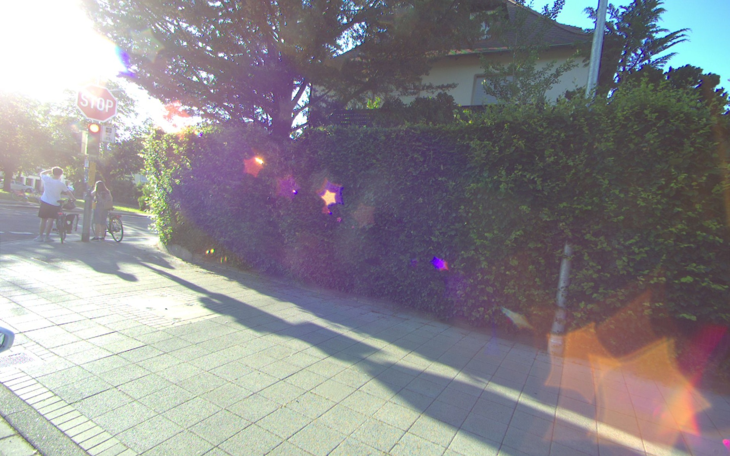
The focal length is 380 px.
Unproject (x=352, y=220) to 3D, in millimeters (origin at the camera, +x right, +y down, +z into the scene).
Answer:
(-231, -289, 6258)

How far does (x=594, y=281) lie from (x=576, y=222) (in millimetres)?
720

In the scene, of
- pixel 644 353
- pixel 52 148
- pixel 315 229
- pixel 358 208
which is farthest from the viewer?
pixel 52 148

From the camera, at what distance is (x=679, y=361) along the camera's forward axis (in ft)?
13.9

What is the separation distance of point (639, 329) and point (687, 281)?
32.5 inches

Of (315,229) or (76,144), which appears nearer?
(315,229)

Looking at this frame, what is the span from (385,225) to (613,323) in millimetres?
3274

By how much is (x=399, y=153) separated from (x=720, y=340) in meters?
4.60

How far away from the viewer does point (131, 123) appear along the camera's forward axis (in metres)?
31.5

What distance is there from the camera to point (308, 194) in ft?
21.9

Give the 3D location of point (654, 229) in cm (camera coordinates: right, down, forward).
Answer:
(326, -10, 425)

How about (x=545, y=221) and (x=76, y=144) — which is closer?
(x=545, y=221)

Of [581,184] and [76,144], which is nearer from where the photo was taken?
[581,184]

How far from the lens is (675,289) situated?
4.21 meters

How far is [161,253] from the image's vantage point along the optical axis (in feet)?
31.2

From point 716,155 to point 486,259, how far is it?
265 centimetres

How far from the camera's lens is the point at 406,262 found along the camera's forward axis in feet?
19.0

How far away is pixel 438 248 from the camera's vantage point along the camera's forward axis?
18.4 feet

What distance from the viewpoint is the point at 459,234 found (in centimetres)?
536

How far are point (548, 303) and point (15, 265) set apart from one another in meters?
8.70

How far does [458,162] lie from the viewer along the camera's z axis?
5340mm

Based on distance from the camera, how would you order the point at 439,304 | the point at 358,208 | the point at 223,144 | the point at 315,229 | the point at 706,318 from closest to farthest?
1. the point at 706,318
2. the point at 439,304
3. the point at 358,208
4. the point at 315,229
5. the point at 223,144

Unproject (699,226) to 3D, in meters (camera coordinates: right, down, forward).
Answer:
(3.59, -0.12, 4.05)
